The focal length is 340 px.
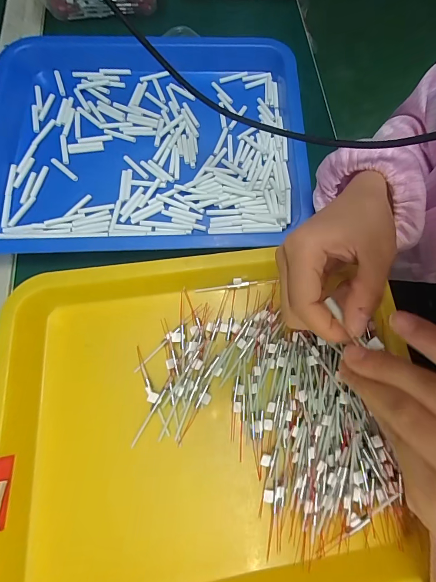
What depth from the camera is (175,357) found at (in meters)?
0.31

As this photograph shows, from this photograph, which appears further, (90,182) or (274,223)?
(90,182)

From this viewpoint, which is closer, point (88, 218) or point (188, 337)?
point (188, 337)

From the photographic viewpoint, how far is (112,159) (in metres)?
0.37

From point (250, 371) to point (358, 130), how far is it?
1.14m

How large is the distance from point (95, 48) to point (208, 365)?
14.89 inches

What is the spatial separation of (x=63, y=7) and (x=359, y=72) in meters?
1.29

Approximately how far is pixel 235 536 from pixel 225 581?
0.084ft

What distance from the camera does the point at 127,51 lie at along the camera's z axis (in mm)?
380

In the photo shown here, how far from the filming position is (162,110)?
0.38 m

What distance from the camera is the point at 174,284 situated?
0.33 m

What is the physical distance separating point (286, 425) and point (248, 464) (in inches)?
1.71

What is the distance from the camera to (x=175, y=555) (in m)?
0.29

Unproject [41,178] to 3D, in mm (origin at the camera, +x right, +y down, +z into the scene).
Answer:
(-181, -122, 370)

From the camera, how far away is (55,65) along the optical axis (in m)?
0.40

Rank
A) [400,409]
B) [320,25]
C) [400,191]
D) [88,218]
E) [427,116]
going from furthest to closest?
[320,25]
[88,218]
[427,116]
[400,191]
[400,409]

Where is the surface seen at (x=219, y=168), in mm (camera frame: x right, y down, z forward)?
(3, -135, 358)

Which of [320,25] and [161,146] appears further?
[320,25]

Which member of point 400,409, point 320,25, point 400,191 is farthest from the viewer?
point 320,25

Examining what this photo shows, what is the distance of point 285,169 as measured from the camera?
13.71 inches

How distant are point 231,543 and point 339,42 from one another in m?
1.54

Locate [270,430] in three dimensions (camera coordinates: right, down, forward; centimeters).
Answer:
(4.6, 11.1, 30.1)

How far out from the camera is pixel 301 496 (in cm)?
28.4
